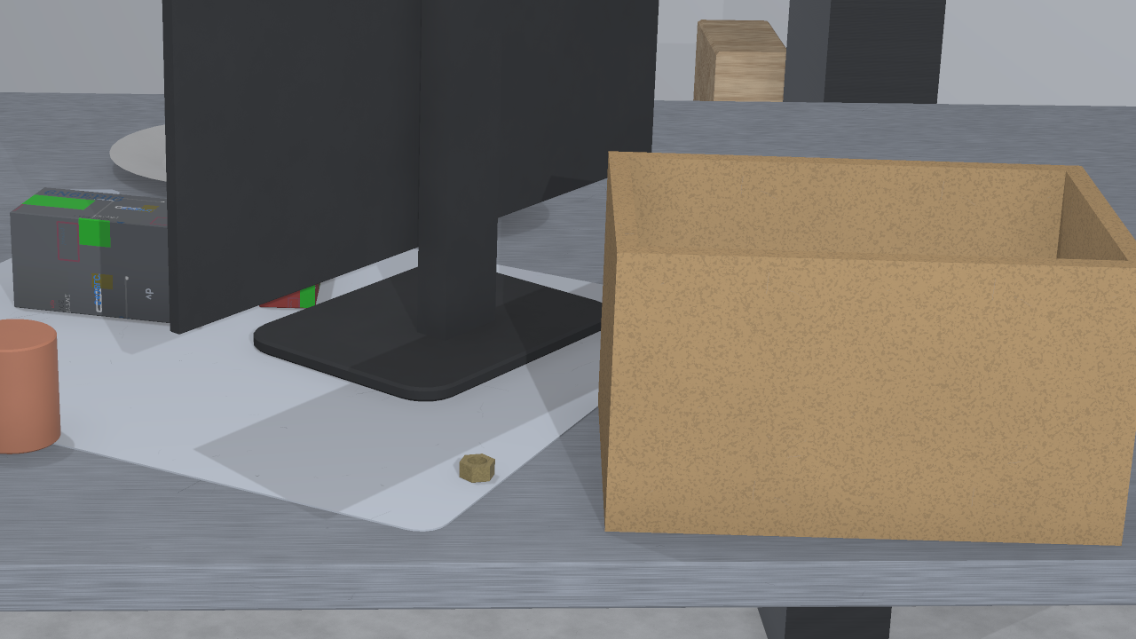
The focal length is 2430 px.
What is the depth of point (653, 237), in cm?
154.0
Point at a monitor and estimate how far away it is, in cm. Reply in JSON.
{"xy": [391, 169], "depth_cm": 161.0}
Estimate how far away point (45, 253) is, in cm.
169.9
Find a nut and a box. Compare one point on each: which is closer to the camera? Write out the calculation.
Nut: pixel (477, 468), depth ≈ 145.9 cm
Box: pixel (91, 254), depth ≈ 169.2 cm
Compare the depths: 145.9 < 169.2
Closer to the camera: nut
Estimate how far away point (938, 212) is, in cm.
153.6
